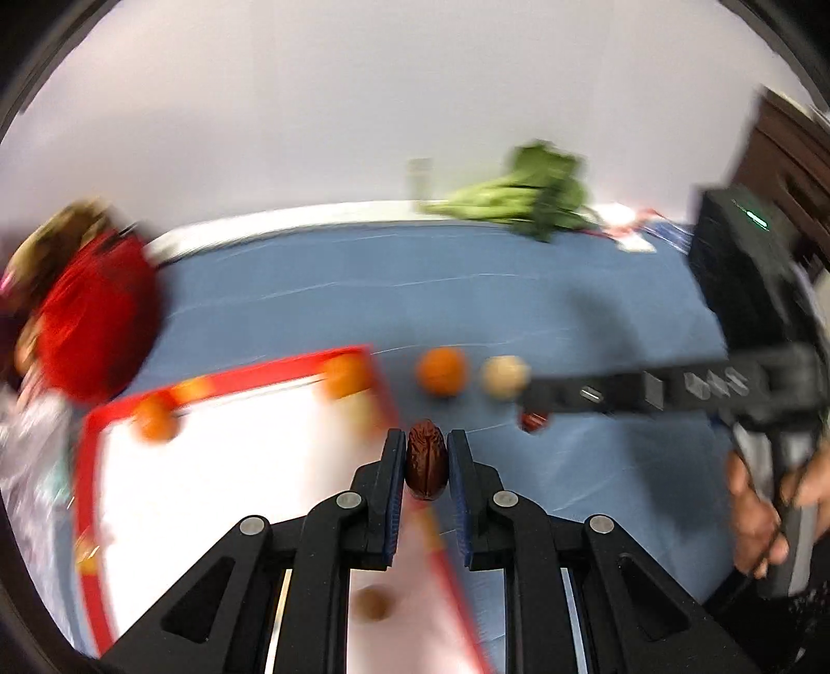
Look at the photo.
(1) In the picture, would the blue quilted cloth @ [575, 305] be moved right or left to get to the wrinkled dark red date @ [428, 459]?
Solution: Left
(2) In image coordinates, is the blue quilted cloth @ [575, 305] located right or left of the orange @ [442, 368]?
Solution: Right
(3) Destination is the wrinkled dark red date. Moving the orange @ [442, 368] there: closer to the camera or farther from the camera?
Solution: Closer
